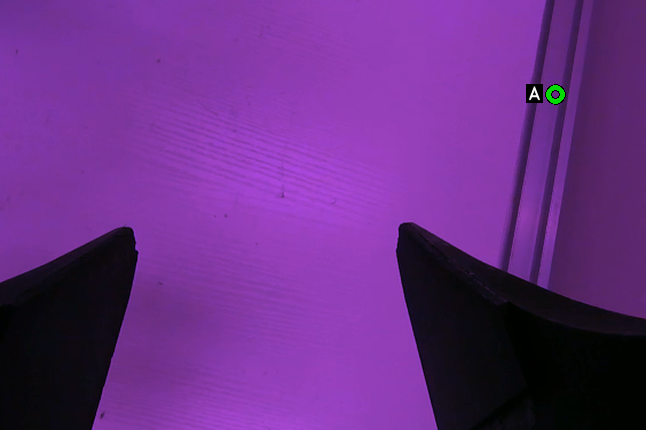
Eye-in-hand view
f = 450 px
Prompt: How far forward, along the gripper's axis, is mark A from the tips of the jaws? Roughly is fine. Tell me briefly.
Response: About 23 centimeters along the axis.

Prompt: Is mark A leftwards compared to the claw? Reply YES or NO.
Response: NO.

